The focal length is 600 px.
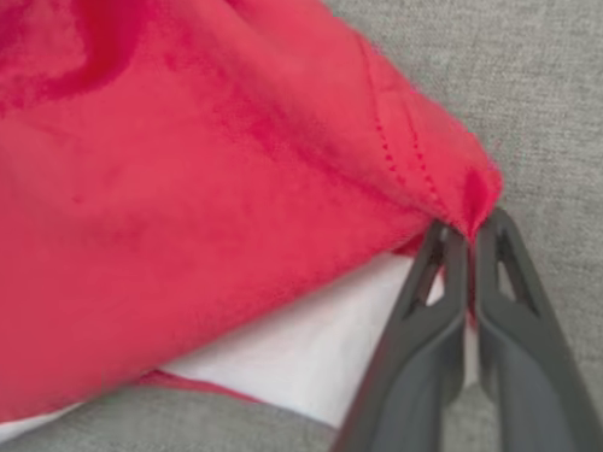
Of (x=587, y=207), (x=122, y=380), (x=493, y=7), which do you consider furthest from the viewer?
(x=122, y=380)

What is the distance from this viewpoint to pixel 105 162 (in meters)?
0.178

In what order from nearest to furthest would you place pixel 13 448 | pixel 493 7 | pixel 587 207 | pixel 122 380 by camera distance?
pixel 587 207 < pixel 493 7 < pixel 122 380 < pixel 13 448

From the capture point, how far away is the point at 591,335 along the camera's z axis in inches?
4.49

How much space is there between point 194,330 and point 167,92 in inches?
2.67

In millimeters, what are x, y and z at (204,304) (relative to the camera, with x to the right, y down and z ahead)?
(-22, 19, 155)

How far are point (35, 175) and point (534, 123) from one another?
0.137 metres

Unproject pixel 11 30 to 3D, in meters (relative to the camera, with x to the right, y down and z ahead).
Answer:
(-0.082, -0.057, 0.190)

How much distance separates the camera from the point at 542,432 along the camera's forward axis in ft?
0.202

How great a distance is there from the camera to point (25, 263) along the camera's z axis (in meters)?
0.189

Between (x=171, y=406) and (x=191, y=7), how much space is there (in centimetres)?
10.3

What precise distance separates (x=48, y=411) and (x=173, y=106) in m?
0.089

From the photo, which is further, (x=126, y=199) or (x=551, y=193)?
(x=126, y=199)

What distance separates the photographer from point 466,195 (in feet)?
0.341

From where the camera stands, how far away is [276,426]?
5.95 inches

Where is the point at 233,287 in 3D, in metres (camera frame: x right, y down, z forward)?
(-0.015, 0.014, 0.152)

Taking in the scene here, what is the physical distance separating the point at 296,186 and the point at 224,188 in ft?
0.066

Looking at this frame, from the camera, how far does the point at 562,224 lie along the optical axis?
121mm

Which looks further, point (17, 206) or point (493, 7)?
point (17, 206)

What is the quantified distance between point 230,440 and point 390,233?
68 mm

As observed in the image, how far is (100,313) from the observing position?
0.173 metres

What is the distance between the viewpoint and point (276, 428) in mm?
151

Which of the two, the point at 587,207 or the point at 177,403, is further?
the point at 177,403
